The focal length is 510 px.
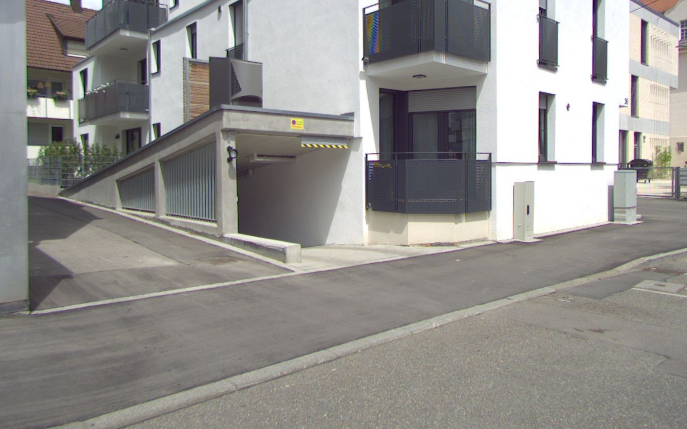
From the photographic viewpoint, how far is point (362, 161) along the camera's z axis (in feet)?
35.6

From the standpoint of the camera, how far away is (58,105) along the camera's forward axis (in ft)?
98.1

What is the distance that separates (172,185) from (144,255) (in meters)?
3.61

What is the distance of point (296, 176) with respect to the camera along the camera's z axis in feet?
41.3

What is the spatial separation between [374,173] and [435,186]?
4.76 ft

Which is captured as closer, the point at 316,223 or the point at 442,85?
the point at 442,85

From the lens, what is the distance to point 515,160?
1115 centimetres

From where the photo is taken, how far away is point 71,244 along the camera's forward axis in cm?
815

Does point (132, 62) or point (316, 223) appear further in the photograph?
point (132, 62)

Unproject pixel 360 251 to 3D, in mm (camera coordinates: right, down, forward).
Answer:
(279, 620, 9163)

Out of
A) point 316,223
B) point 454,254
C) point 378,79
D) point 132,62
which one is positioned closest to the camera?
point 454,254

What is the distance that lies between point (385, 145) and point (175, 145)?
557 centimetres

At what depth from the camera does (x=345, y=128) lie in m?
10.7

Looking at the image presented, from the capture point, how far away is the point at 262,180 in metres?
13.7

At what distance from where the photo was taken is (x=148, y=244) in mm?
8578

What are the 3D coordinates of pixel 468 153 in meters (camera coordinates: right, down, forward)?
(2.74, -1.30, 11.42)

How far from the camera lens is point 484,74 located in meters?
10.8

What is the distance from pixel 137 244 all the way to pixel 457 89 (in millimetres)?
7216

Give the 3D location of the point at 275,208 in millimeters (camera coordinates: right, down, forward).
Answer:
(-1779, -152, 13322)

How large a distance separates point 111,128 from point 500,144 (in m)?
17.4

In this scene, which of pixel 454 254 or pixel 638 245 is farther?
pixel 638 245

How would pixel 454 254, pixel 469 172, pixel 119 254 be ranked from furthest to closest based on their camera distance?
pixel 469 172
pixel 454 254
pixel 119 254

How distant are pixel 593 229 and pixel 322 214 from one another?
653cm
